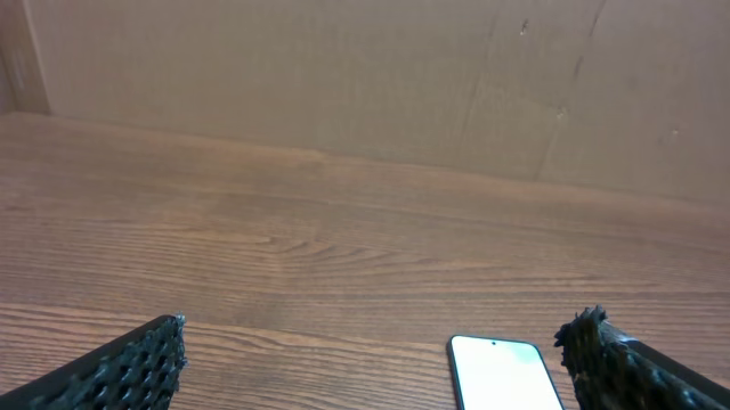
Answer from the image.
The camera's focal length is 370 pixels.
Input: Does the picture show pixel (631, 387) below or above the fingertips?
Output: Below.
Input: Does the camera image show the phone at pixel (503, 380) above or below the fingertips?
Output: Below.
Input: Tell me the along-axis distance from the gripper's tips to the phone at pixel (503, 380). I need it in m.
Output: About 0.124 m.
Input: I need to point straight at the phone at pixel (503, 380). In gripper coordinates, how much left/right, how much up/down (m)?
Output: 0.106 m to the right, 0.174 m down.
